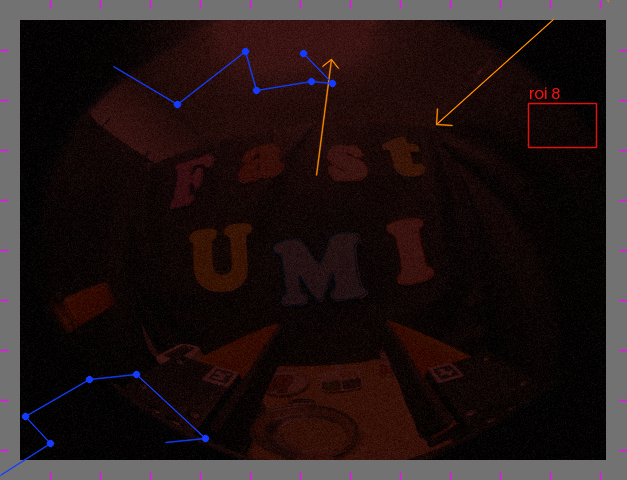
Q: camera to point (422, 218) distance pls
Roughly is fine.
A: approx. 799 mm
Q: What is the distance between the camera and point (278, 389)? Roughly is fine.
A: approx. 494 mm
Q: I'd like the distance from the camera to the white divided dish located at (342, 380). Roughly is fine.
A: approx. 542 mm
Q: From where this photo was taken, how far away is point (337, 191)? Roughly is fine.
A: approx. 843 mm
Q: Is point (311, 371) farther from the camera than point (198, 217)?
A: no
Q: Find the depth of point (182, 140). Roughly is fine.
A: approx. 1854 mm
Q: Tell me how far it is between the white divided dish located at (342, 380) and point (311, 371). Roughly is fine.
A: approx. 161 mm
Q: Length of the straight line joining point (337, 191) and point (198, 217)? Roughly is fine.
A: approx. 663 mm
